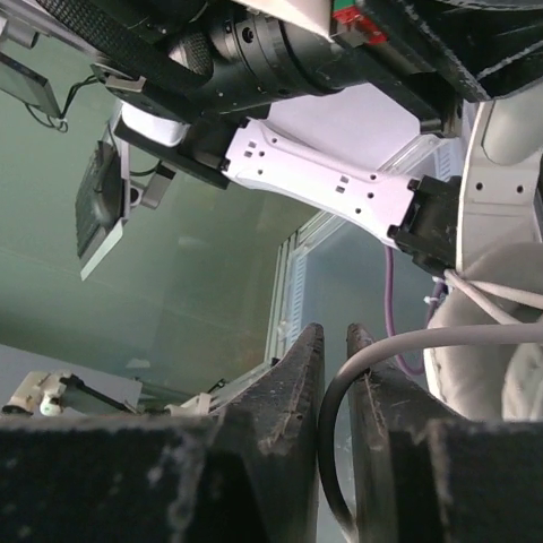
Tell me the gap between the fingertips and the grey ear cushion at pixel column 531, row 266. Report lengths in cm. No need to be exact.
12
